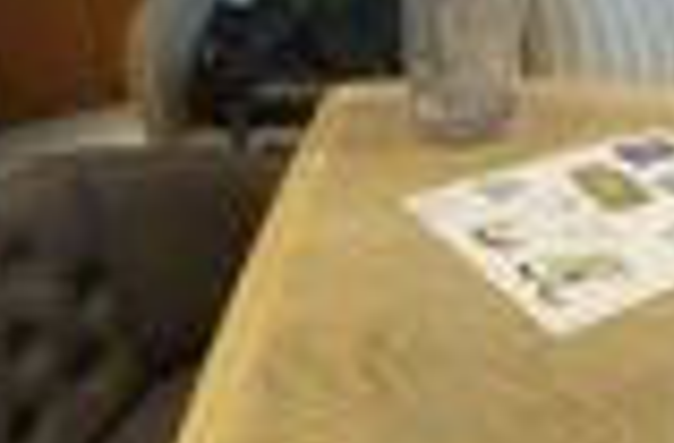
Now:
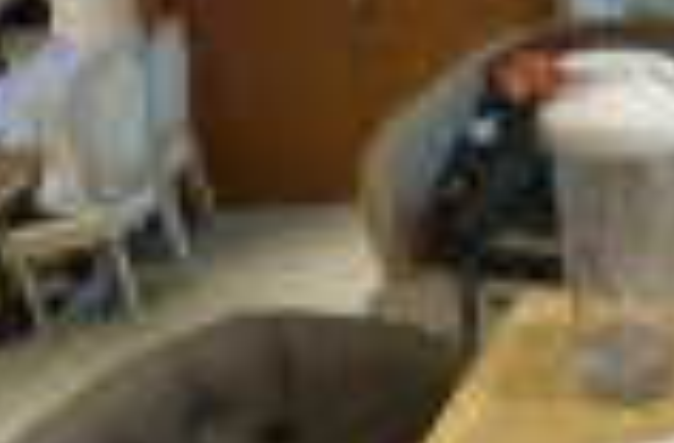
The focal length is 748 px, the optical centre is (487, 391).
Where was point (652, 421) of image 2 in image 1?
[495, 154]
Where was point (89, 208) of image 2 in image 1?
out of view
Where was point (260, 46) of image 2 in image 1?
out of view
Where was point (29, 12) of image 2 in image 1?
out of view
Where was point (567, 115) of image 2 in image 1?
out of view
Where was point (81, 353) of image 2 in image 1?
out of view
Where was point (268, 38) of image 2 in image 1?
out of view
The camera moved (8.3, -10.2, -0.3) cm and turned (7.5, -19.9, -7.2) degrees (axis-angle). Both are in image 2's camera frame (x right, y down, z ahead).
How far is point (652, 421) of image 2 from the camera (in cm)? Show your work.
In image 1: (495, 154)
Lens distortion: too large to triangulate
Depth by eye ≈ 46.7 cm
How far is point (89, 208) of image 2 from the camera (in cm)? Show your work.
In image 1: out of view, so can't triangulate
Depth by eye ≈ 231.8 cm
